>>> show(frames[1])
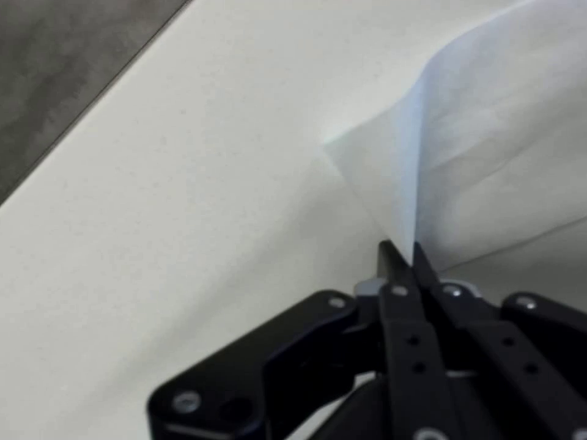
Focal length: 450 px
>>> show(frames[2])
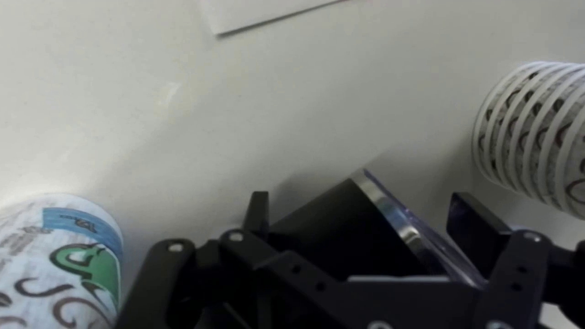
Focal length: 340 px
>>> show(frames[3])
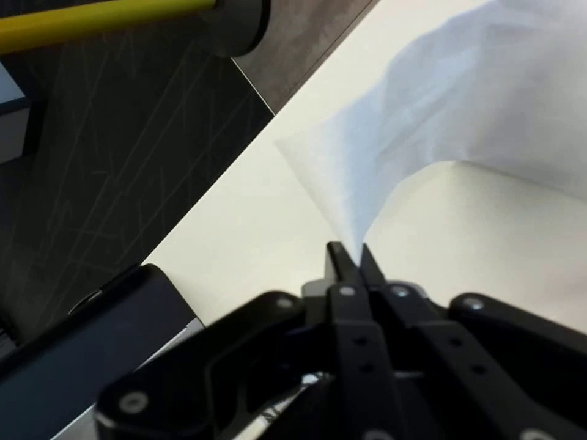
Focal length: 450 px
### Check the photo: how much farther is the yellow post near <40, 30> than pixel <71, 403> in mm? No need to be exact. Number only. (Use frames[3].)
487

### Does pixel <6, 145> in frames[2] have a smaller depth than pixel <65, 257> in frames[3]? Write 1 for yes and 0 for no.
1

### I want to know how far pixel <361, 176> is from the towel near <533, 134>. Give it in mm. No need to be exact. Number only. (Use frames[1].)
61

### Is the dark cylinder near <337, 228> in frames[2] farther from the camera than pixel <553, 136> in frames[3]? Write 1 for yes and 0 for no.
0

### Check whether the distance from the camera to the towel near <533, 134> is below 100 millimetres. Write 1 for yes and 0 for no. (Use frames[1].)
0

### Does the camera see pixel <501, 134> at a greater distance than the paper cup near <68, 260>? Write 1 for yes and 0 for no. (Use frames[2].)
1

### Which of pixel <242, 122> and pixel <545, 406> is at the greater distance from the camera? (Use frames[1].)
pixel <242, 122>

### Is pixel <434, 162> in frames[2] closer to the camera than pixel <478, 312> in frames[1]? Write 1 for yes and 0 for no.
0

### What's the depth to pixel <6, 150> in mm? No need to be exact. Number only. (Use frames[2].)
148

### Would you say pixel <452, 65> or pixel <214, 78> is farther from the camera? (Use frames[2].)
pixel <452, 65>

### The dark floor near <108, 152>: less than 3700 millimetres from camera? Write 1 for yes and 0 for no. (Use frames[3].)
1

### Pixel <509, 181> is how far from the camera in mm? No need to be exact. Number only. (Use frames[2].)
207

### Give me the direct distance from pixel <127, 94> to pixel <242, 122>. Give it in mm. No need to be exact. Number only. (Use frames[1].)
40

